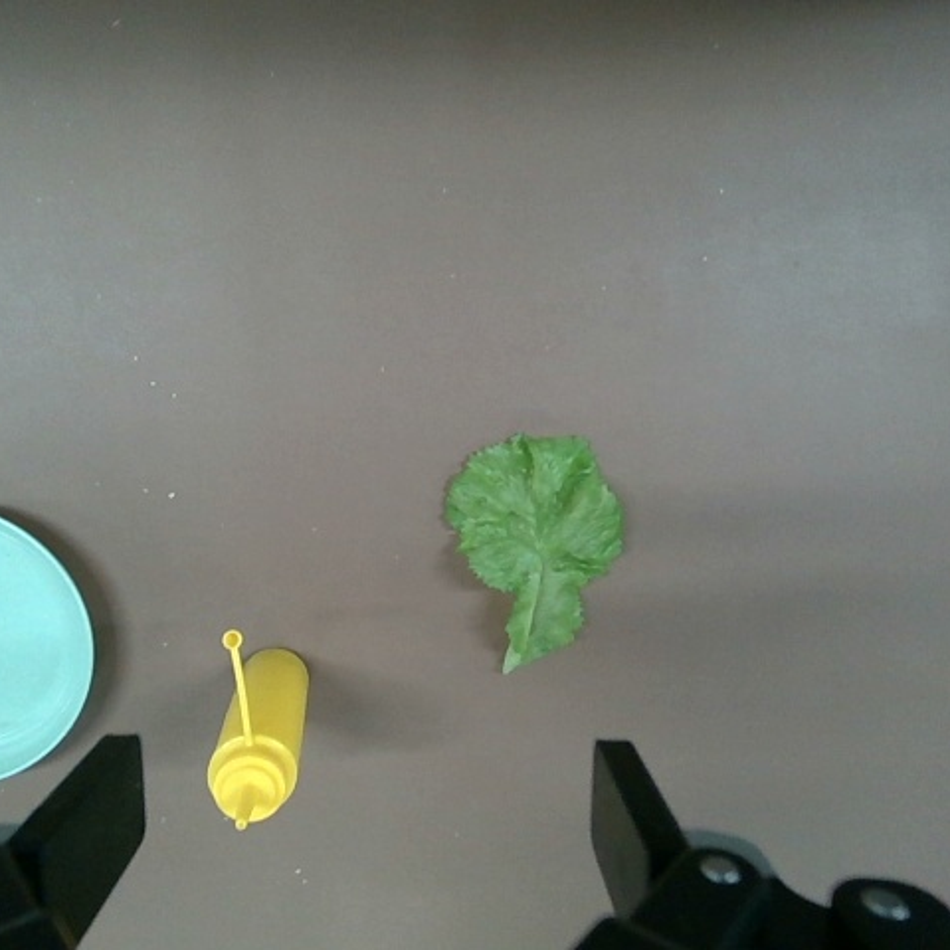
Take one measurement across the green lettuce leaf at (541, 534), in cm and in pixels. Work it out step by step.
Physical size ~ 14.3 cm
Edge pixels: (506, 441), (577, 628)
Size in the image = sqrt((577 - 506)**2 + (628 - 441)**2) = 200 px
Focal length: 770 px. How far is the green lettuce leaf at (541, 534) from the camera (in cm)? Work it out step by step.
Distance from the camera = focal length * physical size / size in the image = 770 * 14.3 / 200 = 55.1 cm
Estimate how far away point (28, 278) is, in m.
0.504
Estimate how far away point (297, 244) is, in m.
0.509
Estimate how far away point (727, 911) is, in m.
0.096
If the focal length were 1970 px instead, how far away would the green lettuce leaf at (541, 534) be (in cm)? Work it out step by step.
Distance from the camera = focal length * physical size / size in the image = 1970 * 14.3 / 200 = 140.9 cm
